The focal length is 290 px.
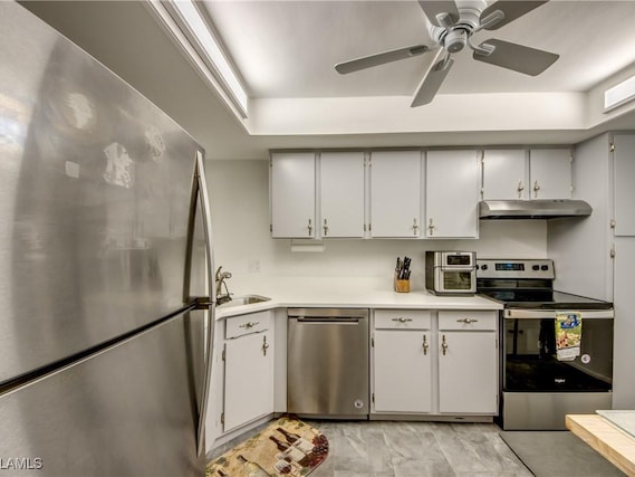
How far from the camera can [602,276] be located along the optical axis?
2.16m

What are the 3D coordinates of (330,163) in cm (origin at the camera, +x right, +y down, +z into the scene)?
(12, -67, 258)

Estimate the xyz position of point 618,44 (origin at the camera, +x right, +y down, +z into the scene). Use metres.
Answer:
(1.71, -1.10, 1.60)

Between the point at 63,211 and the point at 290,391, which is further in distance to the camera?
the point at 290,391

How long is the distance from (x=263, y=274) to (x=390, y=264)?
4.15 ft

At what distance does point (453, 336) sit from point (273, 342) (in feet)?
4.56

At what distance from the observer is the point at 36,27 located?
1.36 feet

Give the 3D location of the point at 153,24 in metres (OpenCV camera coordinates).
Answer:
(-0.64, -0.84, 1.15)

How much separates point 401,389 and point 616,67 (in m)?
2.62

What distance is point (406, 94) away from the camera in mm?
2183

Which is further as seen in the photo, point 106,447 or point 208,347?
point 208,347

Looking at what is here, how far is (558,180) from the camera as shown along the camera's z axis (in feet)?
7.98

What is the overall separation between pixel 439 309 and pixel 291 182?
63.7 inches

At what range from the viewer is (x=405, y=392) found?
7.19ft

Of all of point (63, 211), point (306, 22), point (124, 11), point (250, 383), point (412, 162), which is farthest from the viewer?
point (412, 162)

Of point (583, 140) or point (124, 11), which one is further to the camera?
point (583, 140)

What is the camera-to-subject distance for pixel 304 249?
2.89 metres

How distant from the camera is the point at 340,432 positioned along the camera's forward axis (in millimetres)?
2121

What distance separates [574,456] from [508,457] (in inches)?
16.8

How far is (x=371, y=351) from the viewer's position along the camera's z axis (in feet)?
7.30

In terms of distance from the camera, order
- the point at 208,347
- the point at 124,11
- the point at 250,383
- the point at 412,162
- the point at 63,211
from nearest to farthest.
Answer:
1. the point at 63,211
2. the point at 208,347
3. the point at 124,11
4. the point at 250,383
5. the point at 412,162

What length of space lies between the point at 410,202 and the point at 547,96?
4.07 ft

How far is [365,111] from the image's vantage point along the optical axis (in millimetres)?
2226
